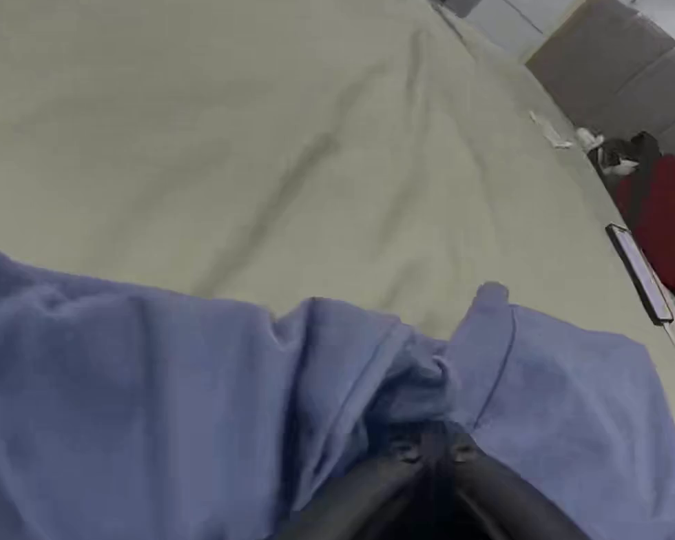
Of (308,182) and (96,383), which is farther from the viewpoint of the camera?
(308,182)

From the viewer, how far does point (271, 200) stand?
17.5 centimetres

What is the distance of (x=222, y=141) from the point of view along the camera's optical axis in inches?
7.00

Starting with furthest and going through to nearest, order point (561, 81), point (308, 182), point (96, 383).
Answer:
point (561, 81) > point (308, 182) > point (96, 383)

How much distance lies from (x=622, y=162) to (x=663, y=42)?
377 mm

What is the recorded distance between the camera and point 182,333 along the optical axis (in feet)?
0.338

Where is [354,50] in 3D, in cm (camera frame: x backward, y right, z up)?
(-32.3, 0.7, 19.9)

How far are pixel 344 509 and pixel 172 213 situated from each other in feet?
0.390

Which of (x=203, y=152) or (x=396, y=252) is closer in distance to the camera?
(x=203, y=152)

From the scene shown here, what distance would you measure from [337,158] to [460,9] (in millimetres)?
3257

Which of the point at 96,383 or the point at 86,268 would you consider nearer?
the point at 96,383

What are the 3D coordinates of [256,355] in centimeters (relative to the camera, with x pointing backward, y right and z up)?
(-10.7, -2.3, -2.3)

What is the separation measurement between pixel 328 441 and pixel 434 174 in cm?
21.5

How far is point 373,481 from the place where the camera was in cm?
8.0

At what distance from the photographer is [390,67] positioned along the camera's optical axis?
34.5cm

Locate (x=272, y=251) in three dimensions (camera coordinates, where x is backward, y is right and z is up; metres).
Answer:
(-0.160, -0.027, 0.007)

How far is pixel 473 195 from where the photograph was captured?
28.2cm

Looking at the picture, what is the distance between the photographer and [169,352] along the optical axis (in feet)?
0.324

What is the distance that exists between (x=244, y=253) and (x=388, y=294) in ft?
0.222

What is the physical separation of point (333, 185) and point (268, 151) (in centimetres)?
3.8

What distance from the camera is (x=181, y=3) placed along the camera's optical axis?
0.733 feet

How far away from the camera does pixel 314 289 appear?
6.30 inches

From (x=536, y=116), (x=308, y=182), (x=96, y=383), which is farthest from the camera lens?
(x=536, y=116)
